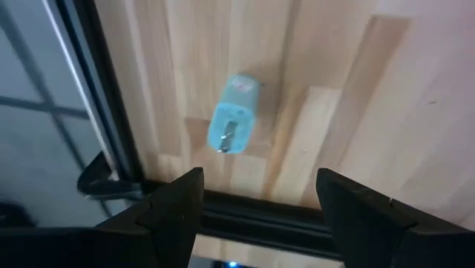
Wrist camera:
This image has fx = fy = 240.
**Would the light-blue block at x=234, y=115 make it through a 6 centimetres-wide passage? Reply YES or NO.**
YES.

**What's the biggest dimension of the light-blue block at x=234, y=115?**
6.2 centimetres.

